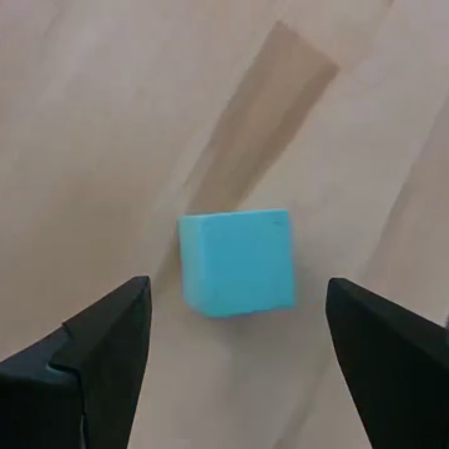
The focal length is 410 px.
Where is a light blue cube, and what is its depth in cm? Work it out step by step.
Pixel: (236, 261)
Edges: (234, 212), (240, 313)
Size in pixels = √((240 - 234)² + (313 - 212)²) = 101 px
Physical size ≈ 3.1 cm
Distance = focal length × physical size / size in pixels = 410 × 3.1 / 101 = 12.6 cm
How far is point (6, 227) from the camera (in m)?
0.13
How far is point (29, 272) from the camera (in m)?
0.13
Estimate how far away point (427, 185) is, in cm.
17.5
